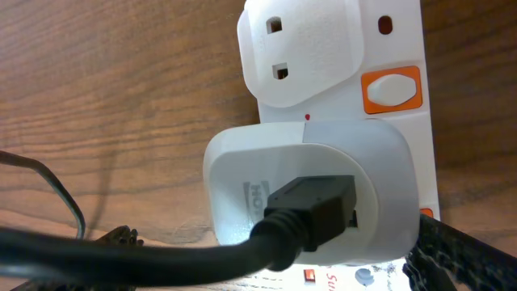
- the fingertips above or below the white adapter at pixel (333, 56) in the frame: below
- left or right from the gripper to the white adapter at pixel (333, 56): right
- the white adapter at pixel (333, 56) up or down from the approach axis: up
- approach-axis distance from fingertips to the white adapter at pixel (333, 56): 32 millimetres
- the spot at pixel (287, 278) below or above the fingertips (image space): below
